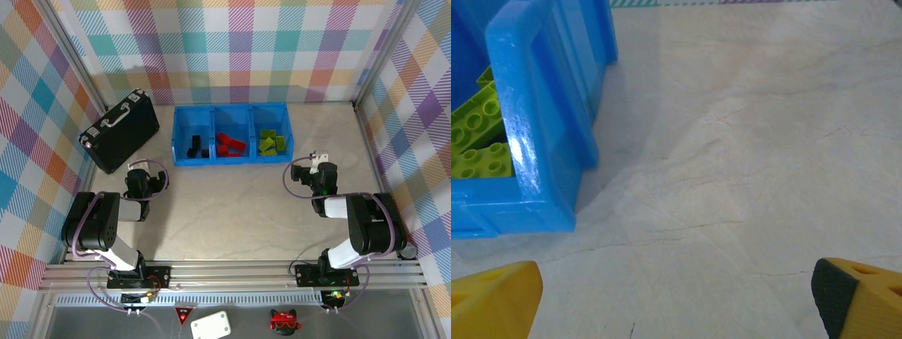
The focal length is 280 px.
Q: Check whether the legos located at [479, 127] sits less than 20 inches away from the jaw tips.
A: yes
